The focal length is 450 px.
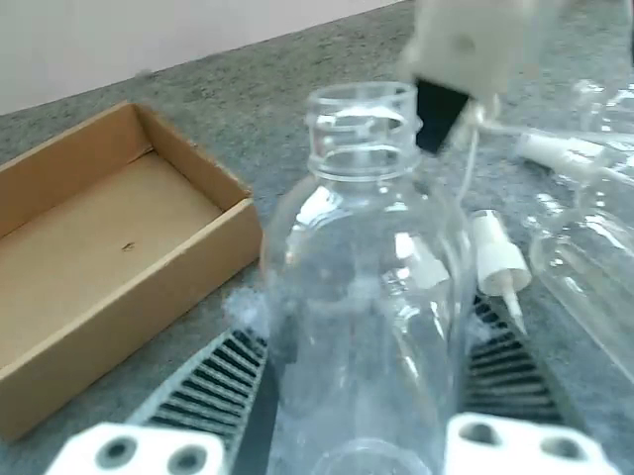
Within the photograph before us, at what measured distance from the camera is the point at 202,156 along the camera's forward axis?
255 mm

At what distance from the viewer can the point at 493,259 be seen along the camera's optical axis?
0.684 feet

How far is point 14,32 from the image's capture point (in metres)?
0.362

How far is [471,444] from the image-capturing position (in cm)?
7.2

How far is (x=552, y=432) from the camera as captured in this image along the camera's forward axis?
2.95 inches

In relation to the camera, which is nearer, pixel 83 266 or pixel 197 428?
pixel 197 428

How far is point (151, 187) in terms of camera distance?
0.302 meters

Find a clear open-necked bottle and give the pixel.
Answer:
(363,297)

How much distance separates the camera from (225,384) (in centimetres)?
9.9

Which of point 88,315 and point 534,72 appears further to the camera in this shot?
point 534,72

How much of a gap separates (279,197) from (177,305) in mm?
94

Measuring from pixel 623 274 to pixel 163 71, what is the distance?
388mm

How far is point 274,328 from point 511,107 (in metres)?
0.262

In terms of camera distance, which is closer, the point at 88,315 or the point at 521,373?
the point at 521,373

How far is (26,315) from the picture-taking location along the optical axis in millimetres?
249

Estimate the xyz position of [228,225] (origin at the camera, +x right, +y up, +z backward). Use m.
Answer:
(-0.043, 0.006, -0.218)

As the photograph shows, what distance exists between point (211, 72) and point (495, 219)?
28.4 cm

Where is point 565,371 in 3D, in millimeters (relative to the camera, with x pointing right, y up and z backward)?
(105, -56, -189)
